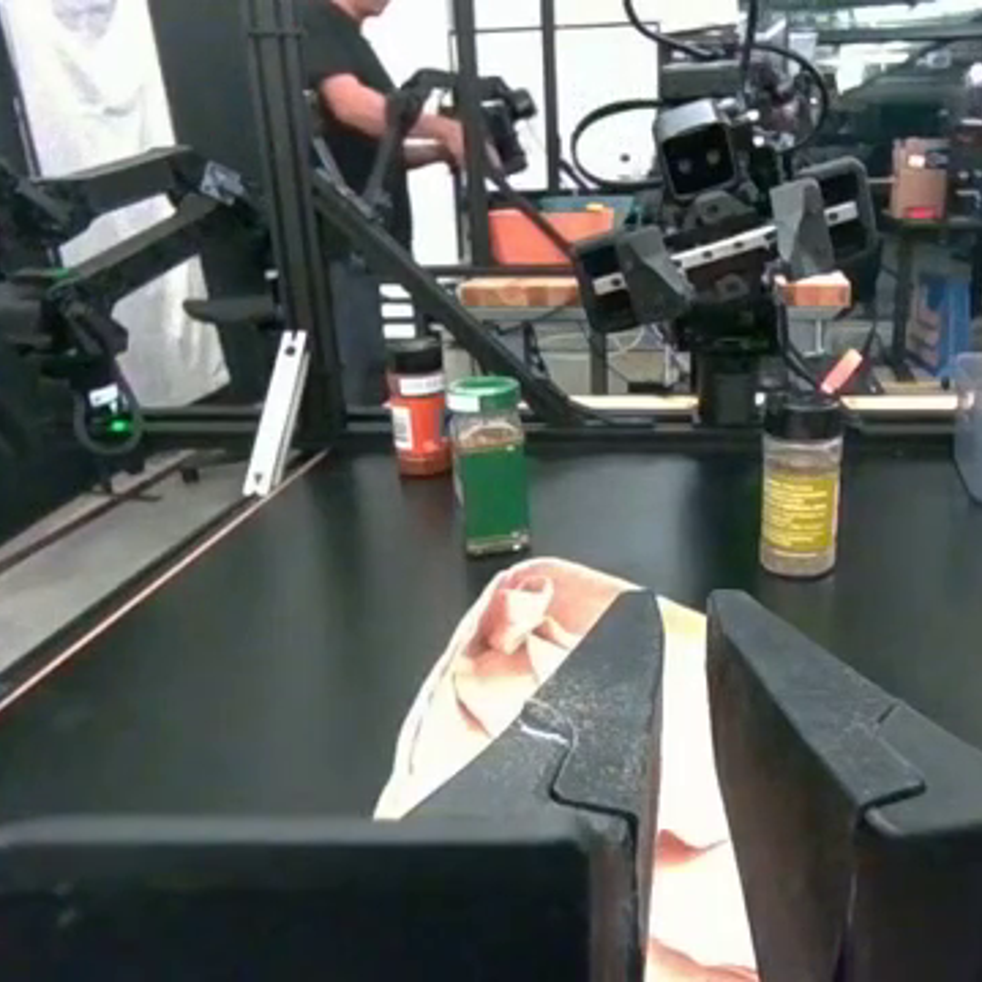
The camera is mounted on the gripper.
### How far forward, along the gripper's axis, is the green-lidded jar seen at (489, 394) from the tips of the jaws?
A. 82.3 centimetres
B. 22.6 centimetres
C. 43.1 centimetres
C

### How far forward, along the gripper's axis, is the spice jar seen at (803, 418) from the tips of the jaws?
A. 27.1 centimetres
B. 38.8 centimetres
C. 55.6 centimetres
B

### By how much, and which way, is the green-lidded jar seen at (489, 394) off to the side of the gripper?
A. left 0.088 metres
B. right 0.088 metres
A

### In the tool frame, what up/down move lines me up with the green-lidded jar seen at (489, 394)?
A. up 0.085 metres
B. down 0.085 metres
B

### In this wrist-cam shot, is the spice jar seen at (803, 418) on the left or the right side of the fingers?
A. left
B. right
B

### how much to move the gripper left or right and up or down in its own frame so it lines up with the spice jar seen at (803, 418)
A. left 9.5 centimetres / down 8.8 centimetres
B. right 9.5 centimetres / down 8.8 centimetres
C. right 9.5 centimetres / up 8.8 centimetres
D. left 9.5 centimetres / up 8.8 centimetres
B

